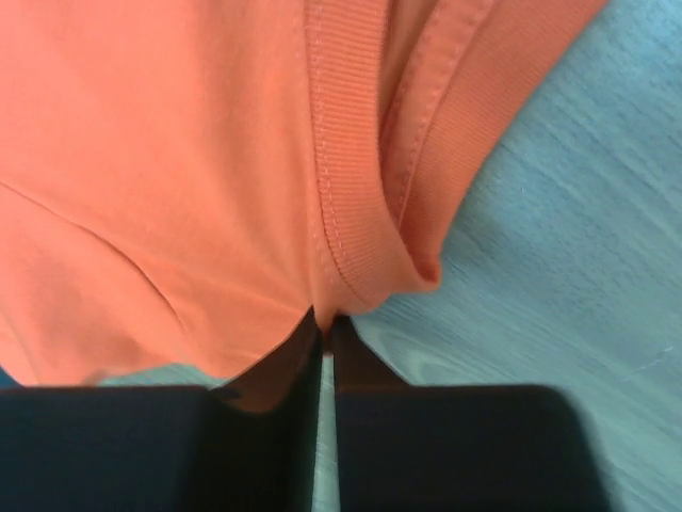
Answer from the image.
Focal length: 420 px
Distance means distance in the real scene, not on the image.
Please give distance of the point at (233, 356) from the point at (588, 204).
approximately 14.6cm

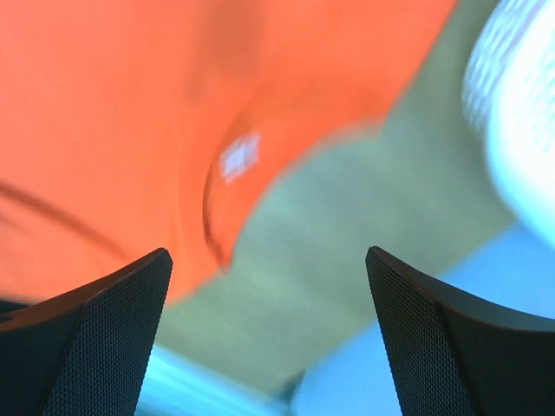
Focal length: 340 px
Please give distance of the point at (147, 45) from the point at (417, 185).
approximately 21.9cm

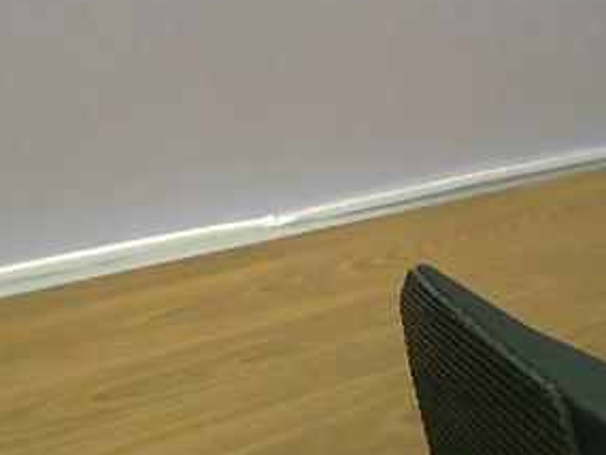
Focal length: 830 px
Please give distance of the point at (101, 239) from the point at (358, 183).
approximately 26.4cm

